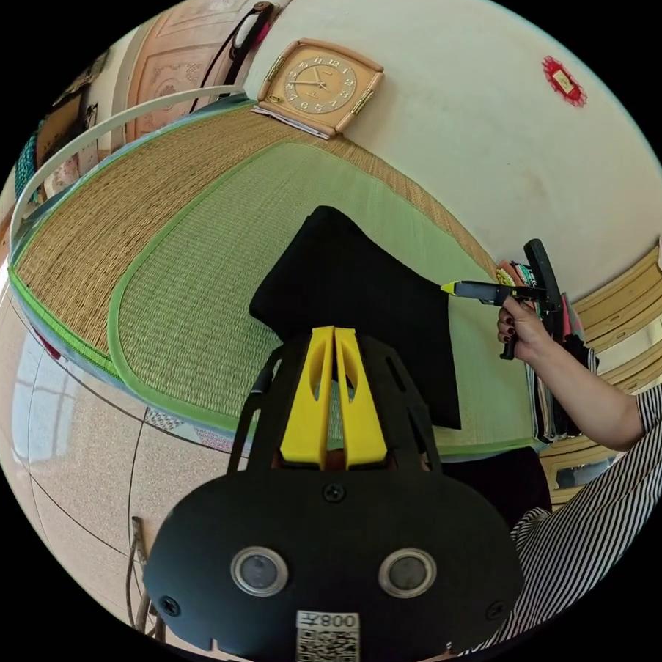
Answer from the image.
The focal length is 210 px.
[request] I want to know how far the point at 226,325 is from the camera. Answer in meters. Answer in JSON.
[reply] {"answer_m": 0.228}
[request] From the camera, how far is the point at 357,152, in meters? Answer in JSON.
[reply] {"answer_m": 0.665}
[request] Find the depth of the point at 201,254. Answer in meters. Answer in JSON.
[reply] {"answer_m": 0.245}
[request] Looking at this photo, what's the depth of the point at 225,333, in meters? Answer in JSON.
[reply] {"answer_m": 0.224}
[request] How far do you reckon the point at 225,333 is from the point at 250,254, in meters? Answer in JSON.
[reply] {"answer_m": 0.128}
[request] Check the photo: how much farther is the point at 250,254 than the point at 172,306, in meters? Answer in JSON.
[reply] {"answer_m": 0.077}
